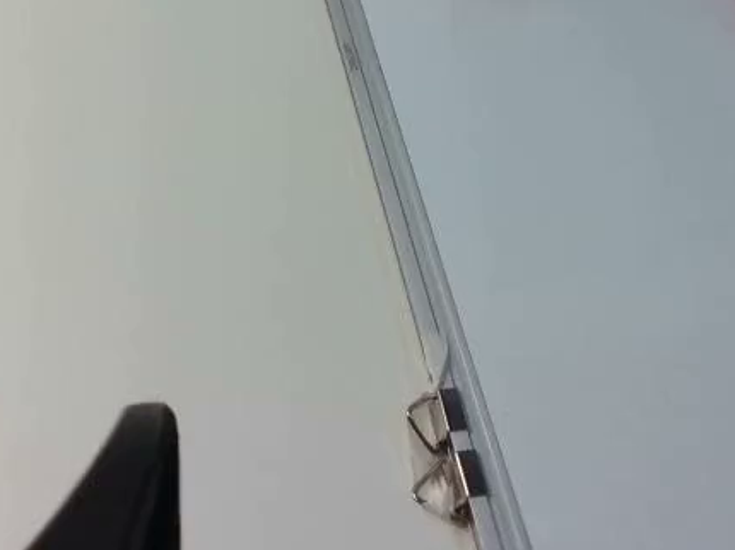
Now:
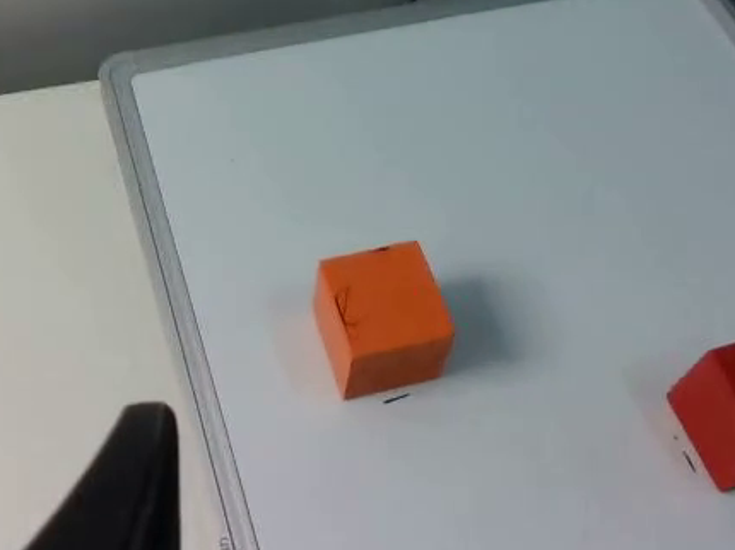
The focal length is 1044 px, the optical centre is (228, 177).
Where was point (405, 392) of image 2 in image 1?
out of view
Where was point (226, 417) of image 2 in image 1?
out of view
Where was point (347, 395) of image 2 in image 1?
out of view
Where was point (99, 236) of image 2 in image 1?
out of view
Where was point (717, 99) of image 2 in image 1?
out of view
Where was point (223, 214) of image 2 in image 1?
out of view
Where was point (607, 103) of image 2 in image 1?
out of view
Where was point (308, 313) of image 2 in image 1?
out of view
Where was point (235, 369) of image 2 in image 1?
out of view
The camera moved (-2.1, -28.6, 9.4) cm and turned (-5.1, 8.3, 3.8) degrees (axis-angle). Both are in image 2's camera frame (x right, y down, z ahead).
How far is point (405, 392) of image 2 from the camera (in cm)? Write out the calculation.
Same point in image 1: out of view, so can't triangulate
Depth by eye ≈ 50.7 cm
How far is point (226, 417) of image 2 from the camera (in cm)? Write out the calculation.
Same point in image 1: out of view, so can't triangulate
Depth by eye ≈ 49.8 cm
